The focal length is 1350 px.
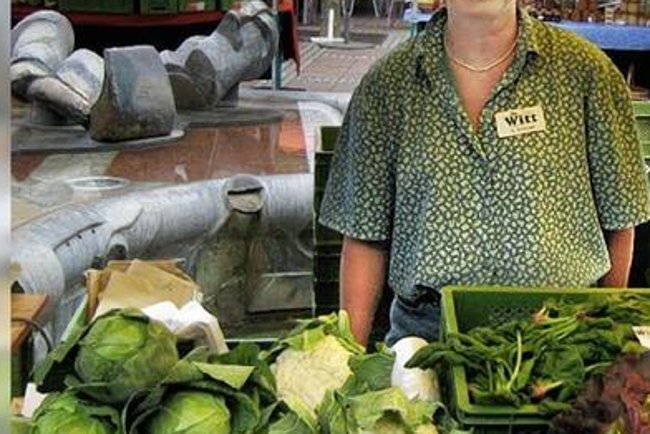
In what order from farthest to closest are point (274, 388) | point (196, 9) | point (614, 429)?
point (196, 9) → point (274, 388) → point (614, 429)

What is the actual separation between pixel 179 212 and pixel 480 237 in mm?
3452

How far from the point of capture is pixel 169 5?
13.1 meters

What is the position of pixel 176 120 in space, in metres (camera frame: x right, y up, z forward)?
(-1.17, 0.77, 10.77)

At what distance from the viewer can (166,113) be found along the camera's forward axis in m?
9.64

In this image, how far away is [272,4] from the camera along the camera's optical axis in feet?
45.2

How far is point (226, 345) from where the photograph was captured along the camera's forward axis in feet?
10.2

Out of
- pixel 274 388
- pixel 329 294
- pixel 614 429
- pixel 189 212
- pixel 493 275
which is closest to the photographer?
pixel 614 429

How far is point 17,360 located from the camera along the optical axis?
359cm

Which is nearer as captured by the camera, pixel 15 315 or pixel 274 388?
pixel 274 388

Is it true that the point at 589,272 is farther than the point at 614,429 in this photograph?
Yes

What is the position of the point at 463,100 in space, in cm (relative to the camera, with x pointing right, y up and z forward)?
(35, 30, 341)

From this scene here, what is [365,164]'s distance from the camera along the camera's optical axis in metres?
3.52

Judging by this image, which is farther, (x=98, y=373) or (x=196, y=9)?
(x=196, y=9)

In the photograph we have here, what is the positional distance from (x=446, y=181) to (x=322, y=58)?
1337 cm

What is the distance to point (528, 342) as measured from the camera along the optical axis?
261 cm

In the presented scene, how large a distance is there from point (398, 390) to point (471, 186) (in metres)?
1.04

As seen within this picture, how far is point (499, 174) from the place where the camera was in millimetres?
3348

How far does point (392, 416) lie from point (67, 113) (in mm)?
7863

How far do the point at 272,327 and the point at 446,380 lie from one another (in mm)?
3910

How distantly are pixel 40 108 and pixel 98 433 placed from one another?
8.03m

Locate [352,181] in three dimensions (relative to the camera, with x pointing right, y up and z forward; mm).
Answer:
(72, 94, 3555)

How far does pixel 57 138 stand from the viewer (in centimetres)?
958
